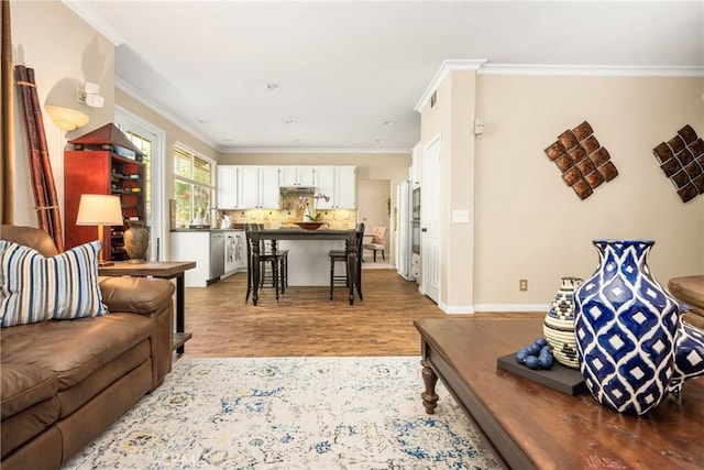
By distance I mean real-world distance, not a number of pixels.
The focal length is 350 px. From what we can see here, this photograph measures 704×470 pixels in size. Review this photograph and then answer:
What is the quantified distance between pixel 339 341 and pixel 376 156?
5.95 m

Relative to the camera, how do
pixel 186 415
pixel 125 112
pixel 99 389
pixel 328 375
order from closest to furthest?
pixel 99 389 < pixel 186 415 < pixel 328 375 < pixel 125 112

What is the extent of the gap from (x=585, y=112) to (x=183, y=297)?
14.8 ft

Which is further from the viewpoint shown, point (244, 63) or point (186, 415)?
point (244, 63)

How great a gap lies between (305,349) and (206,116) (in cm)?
453

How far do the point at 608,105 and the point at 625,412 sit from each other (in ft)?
13.8

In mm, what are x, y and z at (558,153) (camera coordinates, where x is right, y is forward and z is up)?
(2303, 3893, 909)

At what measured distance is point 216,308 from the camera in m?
4.05

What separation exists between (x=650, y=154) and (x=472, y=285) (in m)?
2.53

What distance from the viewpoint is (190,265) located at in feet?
8.56

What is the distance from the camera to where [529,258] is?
3953mm

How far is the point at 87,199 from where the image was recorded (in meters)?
2.37

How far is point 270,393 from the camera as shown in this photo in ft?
6.47

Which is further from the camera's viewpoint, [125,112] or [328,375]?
[125,112]

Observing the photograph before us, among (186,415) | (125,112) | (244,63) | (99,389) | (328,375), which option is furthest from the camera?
(125,112)

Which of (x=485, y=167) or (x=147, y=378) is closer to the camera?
(x=147, y=378)

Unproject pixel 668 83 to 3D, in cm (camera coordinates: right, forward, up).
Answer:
(359, 396, 172)

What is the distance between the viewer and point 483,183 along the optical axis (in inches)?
154

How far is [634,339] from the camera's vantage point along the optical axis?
2.88 feet

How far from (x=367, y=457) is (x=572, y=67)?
440 cm

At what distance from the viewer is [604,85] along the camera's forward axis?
3.95 m

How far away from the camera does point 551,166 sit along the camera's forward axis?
3.93 meters

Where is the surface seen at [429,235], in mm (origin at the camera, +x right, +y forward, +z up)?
(1057, 4754, 0)
